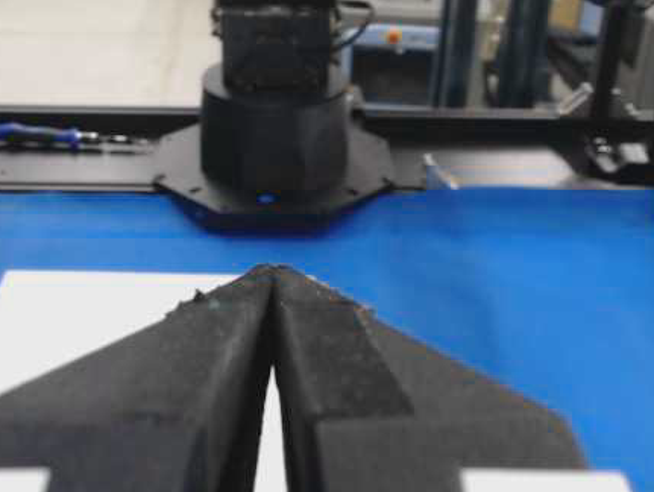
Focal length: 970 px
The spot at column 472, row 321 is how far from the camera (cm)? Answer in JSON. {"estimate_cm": 64.8}
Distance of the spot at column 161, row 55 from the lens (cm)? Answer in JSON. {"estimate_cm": 339.9}
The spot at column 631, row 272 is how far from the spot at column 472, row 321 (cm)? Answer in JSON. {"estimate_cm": 14.5}
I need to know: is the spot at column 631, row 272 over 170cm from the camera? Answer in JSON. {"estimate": false}
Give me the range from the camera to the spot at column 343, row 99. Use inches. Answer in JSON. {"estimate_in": 30.3}
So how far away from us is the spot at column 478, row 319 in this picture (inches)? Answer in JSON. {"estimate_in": 6.2}
